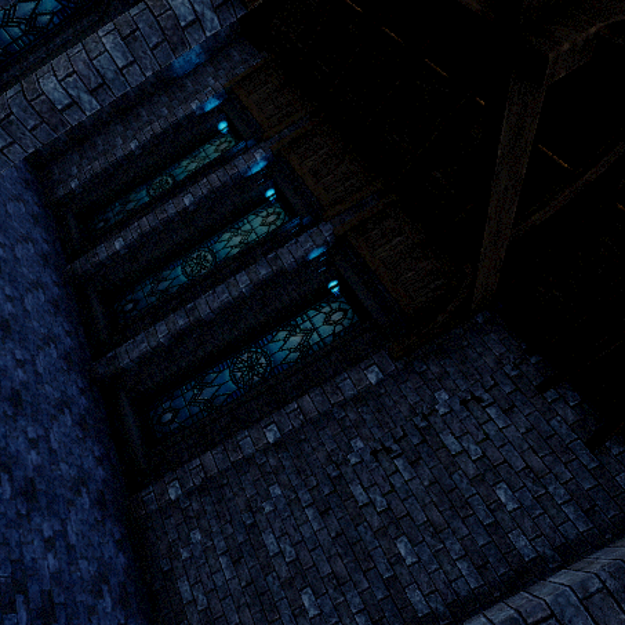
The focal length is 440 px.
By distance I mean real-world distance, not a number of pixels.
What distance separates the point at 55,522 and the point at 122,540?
1.44 meters

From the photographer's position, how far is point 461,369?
7095mm

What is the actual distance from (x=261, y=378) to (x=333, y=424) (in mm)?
1834

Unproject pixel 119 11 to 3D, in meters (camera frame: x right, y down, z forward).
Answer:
(-4.78, -7.31, 11.01)

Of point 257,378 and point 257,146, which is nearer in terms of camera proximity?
point 257,378

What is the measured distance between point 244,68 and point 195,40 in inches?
305

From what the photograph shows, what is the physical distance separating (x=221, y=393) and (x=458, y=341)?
4.36 meters

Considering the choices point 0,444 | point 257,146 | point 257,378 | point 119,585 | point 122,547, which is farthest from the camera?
point 257,146

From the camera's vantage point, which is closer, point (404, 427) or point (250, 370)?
point (404, 427)

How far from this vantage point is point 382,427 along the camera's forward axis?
273 inches

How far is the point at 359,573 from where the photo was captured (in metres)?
6.04

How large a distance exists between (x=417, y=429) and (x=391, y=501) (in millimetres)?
1139

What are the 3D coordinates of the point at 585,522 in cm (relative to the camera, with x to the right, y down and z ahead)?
(347, 271, 581)

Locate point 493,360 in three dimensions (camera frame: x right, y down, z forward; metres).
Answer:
(2.75, 0.78, 7.05)

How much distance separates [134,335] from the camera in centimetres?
918

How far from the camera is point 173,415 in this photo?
8.34 meters

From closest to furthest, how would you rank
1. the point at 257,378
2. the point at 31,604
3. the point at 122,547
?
1. the point at 31,604
2. the point at 122,547
3. the point at 257,378

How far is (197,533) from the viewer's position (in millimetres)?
6755

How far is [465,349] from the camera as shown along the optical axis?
723cm

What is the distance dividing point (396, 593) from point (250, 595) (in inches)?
83.2

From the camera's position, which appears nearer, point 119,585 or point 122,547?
point 119,585

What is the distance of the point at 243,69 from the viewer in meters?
12.1

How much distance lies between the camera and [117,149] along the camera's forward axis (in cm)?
1190
